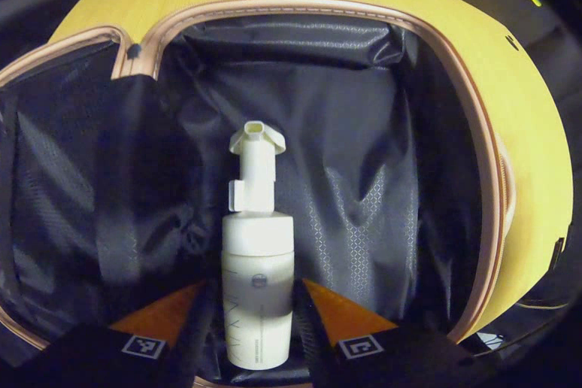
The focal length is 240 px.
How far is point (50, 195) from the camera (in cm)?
14.5
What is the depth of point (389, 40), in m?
0.164
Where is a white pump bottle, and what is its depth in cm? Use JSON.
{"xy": [259, 229], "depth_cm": 11.1}
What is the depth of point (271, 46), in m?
0.167
